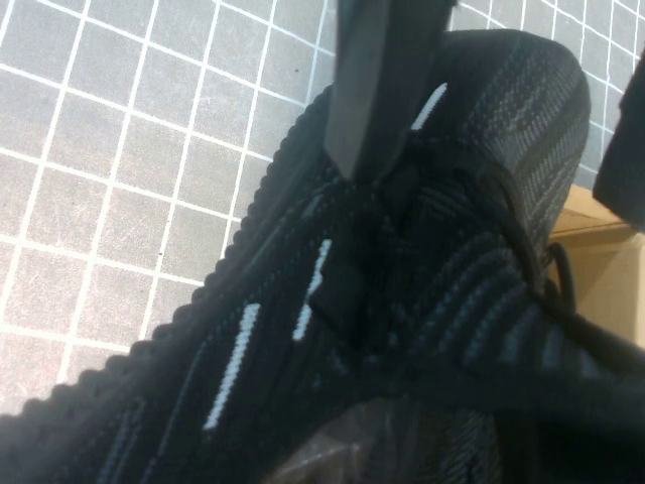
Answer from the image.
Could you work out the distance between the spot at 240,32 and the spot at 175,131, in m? 0.090 m
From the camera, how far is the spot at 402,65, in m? 0.096 m
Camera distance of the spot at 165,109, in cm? 39.5 cm
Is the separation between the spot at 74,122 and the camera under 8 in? No
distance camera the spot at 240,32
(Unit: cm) 42.8 cm
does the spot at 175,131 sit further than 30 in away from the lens No
